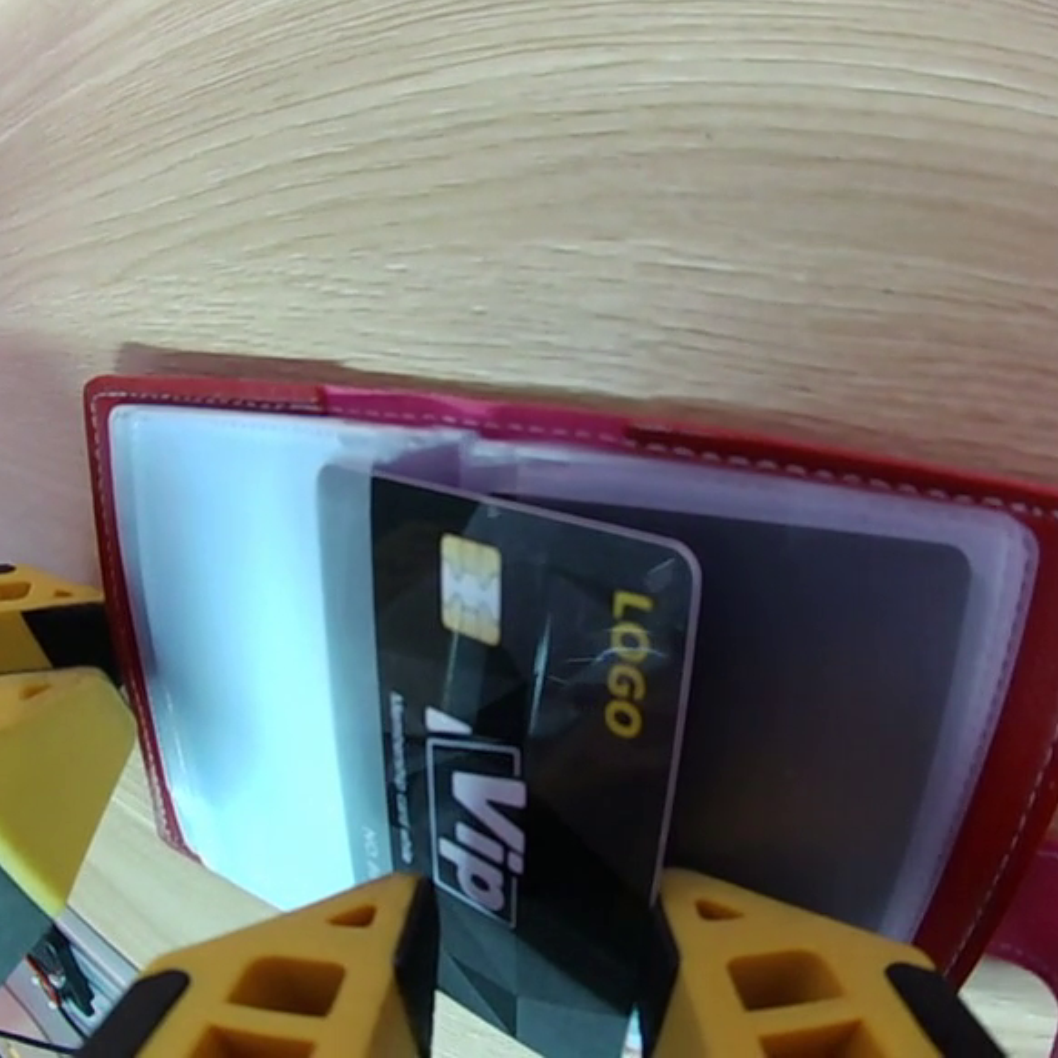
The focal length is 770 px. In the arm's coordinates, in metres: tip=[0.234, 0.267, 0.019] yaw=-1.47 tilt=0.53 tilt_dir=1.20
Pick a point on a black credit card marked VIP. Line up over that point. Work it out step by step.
Black credit card marked VIP: at (538, 682)
Going straight down, the gripper lands at: (544, 904)
Error right in the picture ≈ 0.000 m
Error up in the picture ≈ 0.033 m
Picture right, in the arm's axes = (cos(yaw), sin(yaw)) = (cos(-1.47), sin(-1.47)) = (0.101, -0.995)
Picture up, in the arm's axes = (-sin(yaw), cos(yaw)) = (0.995, 0.101)
Move = error right * picture right + error up * picture up = 0.000 * (0.101, -0.995) + 0.033 * (0.995, 0.101) = (0.033, 0.003) m
Target = tip + move = (0.234, 0.267) + (0.033, 0.003) = (0.267, 0.270) m
Length of the move = sqrt(0.033^2 + 0.003^2) = 0.033 m
Lined up to begin with (within 0.02 m)? 0.033 >= 0.02, so no
